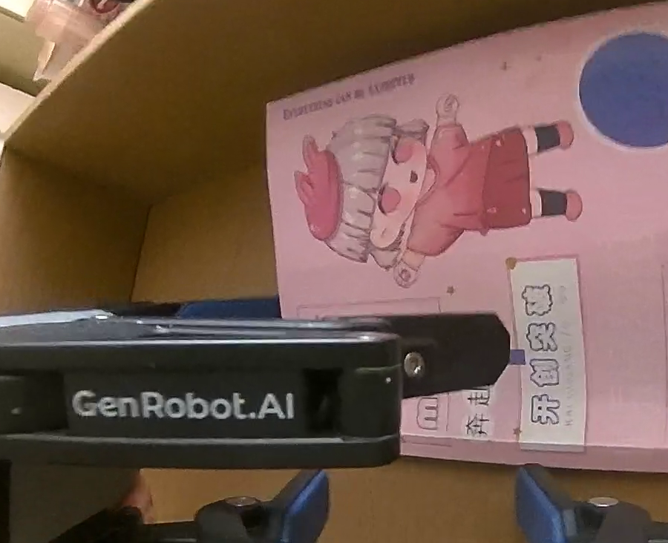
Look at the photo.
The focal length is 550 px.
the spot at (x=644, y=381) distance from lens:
13 cm
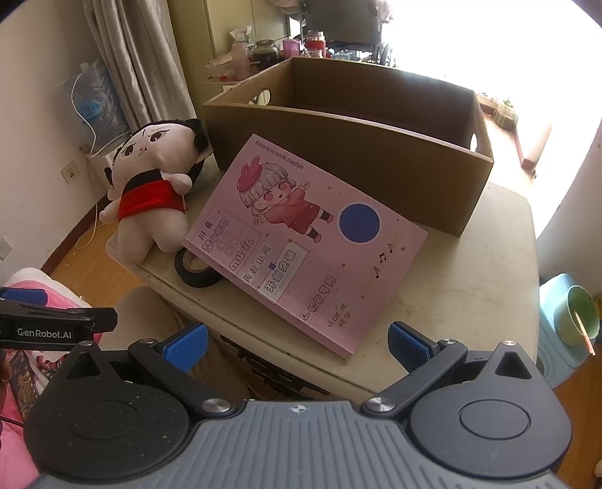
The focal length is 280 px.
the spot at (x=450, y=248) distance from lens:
29 cm
